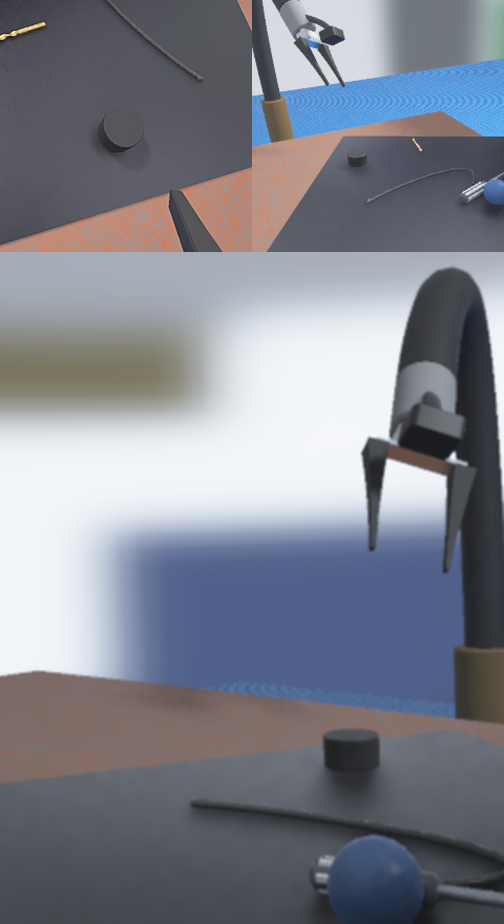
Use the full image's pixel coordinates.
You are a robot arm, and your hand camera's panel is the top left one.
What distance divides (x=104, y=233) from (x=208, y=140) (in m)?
0.161

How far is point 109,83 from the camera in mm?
286

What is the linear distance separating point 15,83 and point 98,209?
0.475 feet

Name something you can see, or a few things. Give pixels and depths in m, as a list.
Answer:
- cylinder (120, 130): 0.247 m

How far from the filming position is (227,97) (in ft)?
1.136

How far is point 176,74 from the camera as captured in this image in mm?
327

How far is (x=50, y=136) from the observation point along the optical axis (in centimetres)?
24.3

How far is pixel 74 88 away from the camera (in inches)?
10.53

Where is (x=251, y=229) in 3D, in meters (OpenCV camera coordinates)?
(0.138, 0.115, 0.296)

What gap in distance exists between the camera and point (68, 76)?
0.269 meters

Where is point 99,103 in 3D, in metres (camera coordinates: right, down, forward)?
(-0.029, -0.025, 0.273)

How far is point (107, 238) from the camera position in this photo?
23.5 centimetres

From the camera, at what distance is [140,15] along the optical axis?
0.336m
